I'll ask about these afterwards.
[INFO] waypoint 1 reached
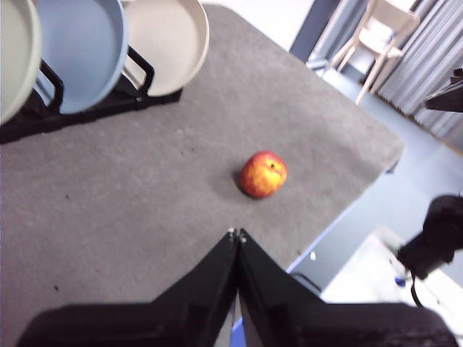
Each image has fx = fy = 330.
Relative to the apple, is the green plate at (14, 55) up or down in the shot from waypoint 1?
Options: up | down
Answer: up
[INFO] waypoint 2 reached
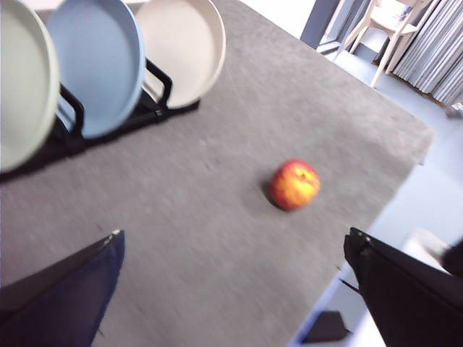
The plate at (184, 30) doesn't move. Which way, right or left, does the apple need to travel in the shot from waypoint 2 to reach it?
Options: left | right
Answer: left
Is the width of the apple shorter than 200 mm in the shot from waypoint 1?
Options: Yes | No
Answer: Yes
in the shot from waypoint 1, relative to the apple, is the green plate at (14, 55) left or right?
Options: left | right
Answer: left
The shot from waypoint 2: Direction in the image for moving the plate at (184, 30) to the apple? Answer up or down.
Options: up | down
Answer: down
